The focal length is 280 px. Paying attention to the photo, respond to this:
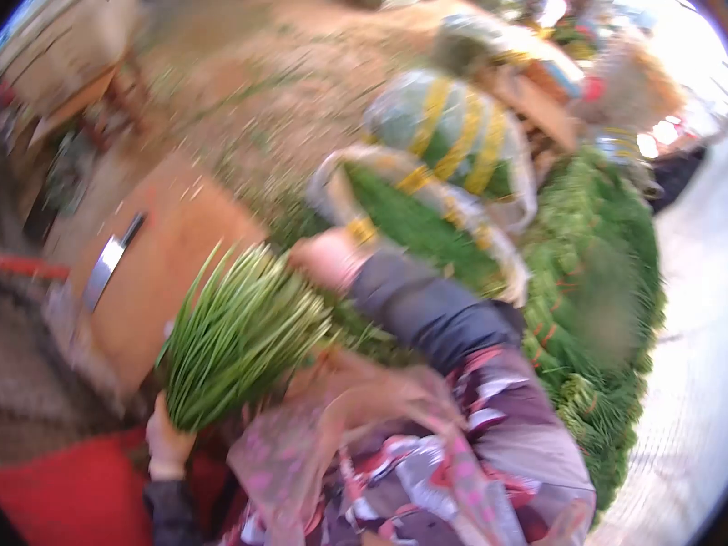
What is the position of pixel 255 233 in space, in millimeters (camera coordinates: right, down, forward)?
(-225, -82, 546)

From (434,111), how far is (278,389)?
0.875 meters

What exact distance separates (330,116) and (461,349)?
3.315 feet

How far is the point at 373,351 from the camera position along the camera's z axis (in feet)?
2.391

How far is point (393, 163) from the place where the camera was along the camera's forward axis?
0.745 metres

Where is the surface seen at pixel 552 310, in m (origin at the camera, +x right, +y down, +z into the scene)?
(0.577, 0.115, 0.709)

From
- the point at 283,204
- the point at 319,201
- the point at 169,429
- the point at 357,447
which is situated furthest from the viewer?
the point at 283,204

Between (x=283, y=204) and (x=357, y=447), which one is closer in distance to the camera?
(x=357, y=447)

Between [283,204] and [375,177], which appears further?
[283,204]

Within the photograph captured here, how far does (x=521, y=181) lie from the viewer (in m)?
0.781

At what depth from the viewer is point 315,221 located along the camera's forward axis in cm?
81.2

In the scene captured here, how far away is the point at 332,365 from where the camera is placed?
1.763 ft

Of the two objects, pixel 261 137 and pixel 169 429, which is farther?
pixel 261 137

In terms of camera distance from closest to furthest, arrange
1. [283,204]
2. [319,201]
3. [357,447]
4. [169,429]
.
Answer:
1. [357,447]
2. [169,429]
3. [319,201]
4. [283,204]

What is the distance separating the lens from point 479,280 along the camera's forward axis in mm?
741

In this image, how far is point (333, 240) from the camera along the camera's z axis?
1.269ft

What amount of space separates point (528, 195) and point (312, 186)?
0.676 meters

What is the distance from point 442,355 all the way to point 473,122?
821 millimetres

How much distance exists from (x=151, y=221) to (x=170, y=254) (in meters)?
0.110

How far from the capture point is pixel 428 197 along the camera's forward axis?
76.7 cm

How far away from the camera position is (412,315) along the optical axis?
317mm

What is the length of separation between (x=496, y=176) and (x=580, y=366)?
0.702 meters

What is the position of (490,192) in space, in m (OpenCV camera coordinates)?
(0.426, -0.270, 0.845)
